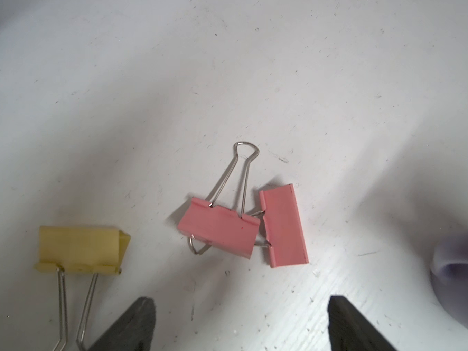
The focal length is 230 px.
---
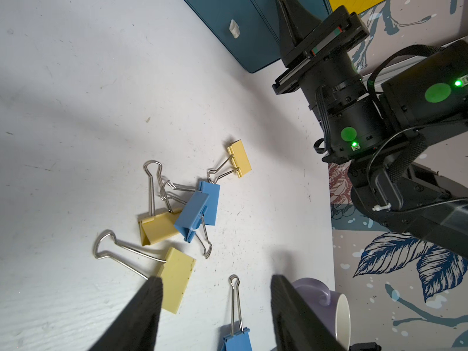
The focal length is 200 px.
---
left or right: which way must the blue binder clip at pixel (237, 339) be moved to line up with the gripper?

Left.

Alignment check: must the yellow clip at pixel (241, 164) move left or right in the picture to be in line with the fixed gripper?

Left.

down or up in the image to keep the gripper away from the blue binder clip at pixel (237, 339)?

Up.

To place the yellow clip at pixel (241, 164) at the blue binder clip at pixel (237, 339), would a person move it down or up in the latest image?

Down.

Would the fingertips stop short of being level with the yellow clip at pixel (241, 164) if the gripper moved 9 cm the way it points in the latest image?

Yep.

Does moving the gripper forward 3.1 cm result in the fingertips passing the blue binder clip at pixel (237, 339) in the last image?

Nope.

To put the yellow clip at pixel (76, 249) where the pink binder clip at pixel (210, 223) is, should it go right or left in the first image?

Right.

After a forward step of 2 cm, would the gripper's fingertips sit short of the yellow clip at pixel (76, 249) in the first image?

Yep.

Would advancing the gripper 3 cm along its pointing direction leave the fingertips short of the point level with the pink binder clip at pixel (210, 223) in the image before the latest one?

Yep.

